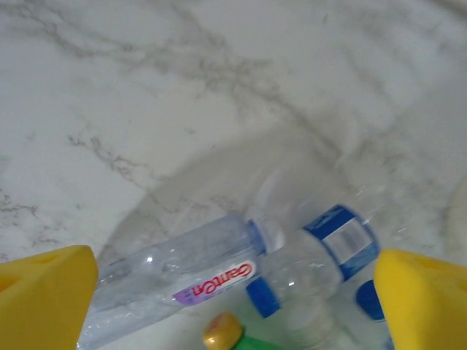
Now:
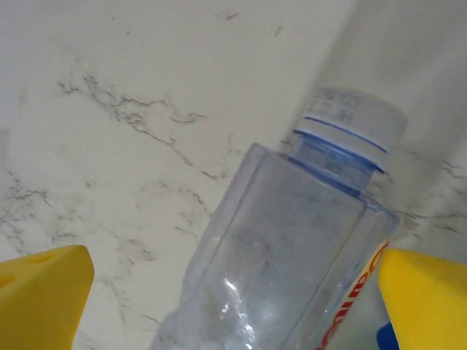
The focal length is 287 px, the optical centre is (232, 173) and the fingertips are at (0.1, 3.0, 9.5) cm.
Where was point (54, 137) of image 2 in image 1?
[55, 170]
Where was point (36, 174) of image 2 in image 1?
[29, 194]
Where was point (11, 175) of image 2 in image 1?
[1, 191]
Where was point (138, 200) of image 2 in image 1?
[117, 220]
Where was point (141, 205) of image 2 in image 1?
[119, 223]
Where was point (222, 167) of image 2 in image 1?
[176, 207]
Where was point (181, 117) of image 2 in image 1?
[156, 176]
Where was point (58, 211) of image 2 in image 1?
[45, 222]
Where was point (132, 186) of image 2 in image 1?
[114, 211]
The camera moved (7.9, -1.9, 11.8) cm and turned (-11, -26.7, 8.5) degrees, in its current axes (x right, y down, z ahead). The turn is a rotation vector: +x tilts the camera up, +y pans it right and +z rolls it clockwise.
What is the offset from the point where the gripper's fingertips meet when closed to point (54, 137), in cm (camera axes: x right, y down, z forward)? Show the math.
In image 1: (55, 170)
Lens distortion: small
Without the rotation = (55, 170) rotated by (11, 26.7, -8.5) degrees = (203, 132)
Disparity in x = 203 - 54 = 149 px
Pixels from centre = 203 - 232 = -29 px
Depth = (focal length × move right - pixels from centre × move ahead) / disparity = (287 × 7.9 - (-29) × 11.8) / 149 = (2267.3 - (-342.2)) / 149 = 2609.5 / 149 = 17.5 cm
Right of the camera = (x - centre x) × depth / focal length = (54 - 232) × 17.5 / 287 = -10.9 cm
Down from the camera = (y - centre y) × depth / focal length = (137 - 173) × 17.5 / 287 = -2.2 cm
Offset = (right, down, depth) - fingertips = (-10.9, -2.2, 17.5) - (0.1, 3.0, 9.5) = (-11.0, -5.2, 8.0) cm
Would the fingertips close on that exact spot? no
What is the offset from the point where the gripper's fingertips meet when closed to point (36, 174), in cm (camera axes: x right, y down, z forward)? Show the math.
In image 1: (29, 194)
Lens distortion: small
Without the rotation = (29, 194) rotated by (11, 26.7, -8.5) degrees = (189, 155)
Disparity in x = 189 - 36 = 153 px
Pixels from centre = 189 - 232 = -43 px
Depth = (focal length × move right - pixels from centre × move ahead) / disparity = (287 × 7.9 - (-43) × 11.8) / 153 = (2267.3 - (-507.4)) / 153 = 2774.7 / 153 = 18.1 cm
Right of the camera ≈ -12.5 cm
Down from the camera ≈ 0.1 cm
Offset = (right, down, depth) - fingertips = (-12.5, 0.1, 18.1) - (0.1, 3.0, 9.5) = (-12.6, -2.9, 8.6) cm
Would the fingertips close on that exact spot? no
